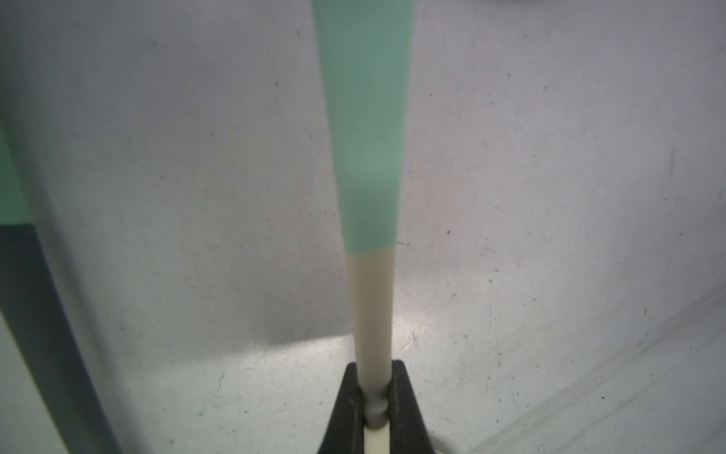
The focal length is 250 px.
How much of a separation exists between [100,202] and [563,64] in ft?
0.58

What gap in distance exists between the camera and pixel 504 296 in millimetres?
126

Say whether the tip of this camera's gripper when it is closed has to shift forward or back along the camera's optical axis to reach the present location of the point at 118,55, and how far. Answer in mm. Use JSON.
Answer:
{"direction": "back", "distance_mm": 22}

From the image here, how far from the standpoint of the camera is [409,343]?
4.68 inches

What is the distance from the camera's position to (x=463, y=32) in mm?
95

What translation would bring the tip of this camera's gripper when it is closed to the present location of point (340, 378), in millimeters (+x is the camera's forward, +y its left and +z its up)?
(18, 16, -12)

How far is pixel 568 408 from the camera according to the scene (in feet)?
0.51

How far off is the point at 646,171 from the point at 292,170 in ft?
0.57

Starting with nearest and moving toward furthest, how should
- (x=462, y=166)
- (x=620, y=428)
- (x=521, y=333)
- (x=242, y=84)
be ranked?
(x=242, y=84) < (x=462, y=166) < (x=521, y=333) < (x=620, y=428)

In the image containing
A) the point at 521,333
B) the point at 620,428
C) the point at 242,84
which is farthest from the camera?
the point at 620,428

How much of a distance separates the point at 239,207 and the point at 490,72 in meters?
0.11

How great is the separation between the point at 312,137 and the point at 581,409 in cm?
21.6

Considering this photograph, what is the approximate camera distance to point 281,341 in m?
0.10

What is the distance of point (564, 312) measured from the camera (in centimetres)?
13.9

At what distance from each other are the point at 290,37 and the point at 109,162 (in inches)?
2.62

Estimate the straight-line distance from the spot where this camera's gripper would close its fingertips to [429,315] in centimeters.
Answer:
3.6

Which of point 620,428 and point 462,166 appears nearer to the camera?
point 462,166

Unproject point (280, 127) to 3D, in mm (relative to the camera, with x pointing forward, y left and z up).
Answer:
(87, 32, 32)

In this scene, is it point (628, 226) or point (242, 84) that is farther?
point (628, 226)

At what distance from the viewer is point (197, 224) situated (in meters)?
0.09

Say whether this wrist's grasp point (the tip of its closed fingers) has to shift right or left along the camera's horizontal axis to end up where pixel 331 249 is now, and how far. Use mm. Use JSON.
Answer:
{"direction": "left", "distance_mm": 18}

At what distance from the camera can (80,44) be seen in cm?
7.1

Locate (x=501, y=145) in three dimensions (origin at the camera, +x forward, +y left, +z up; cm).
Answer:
(10.9, -5.3, 3.3)

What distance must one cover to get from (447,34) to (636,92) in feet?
0.33

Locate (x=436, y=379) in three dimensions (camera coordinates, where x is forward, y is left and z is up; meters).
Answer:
(0.127, -0.030, -0.070)

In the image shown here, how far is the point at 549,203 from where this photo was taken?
4.76 inches
